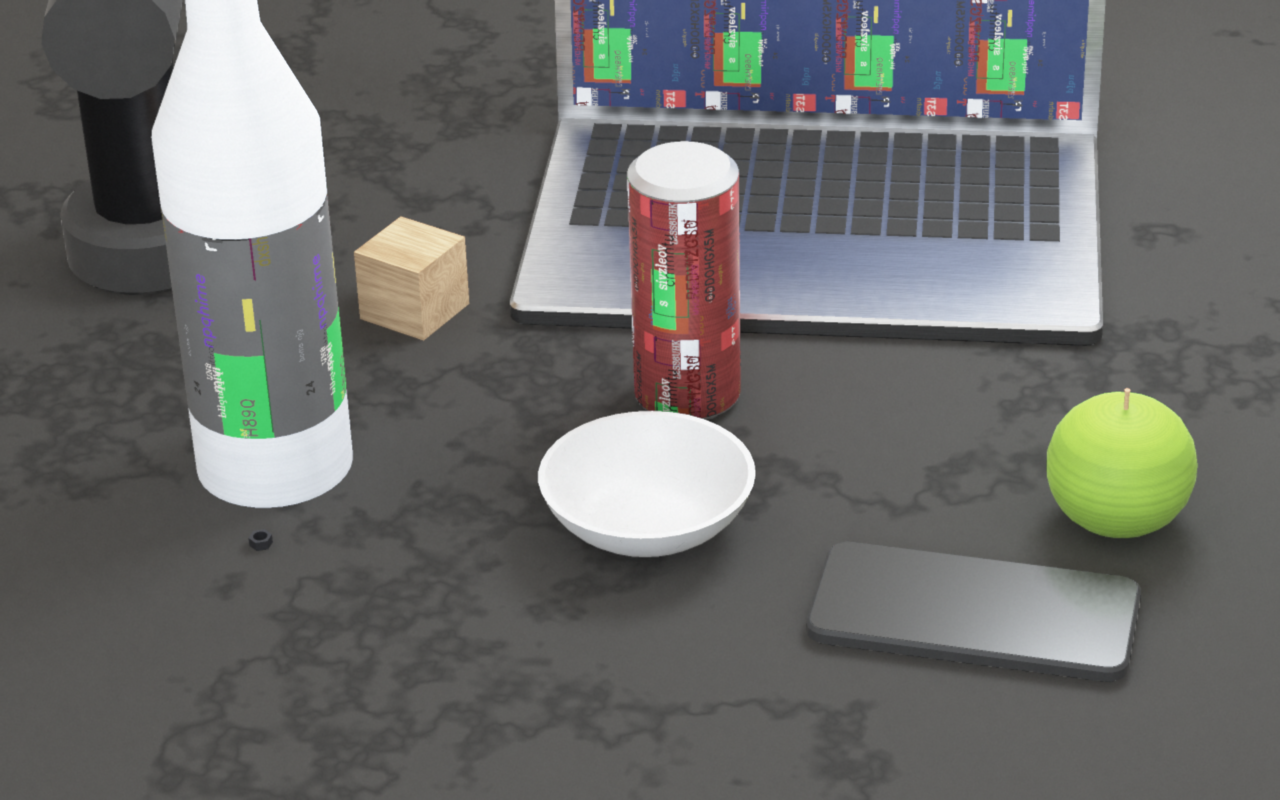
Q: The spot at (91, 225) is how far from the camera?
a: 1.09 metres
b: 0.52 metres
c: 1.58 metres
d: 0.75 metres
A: c
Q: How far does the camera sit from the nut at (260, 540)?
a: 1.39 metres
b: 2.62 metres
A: a
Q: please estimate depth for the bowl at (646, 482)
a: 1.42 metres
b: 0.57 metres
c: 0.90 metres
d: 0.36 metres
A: a
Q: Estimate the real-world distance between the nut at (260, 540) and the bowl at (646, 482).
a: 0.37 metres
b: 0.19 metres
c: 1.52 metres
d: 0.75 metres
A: b
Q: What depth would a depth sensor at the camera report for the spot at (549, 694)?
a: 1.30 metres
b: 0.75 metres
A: a
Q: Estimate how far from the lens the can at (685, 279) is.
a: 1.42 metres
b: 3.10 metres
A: a
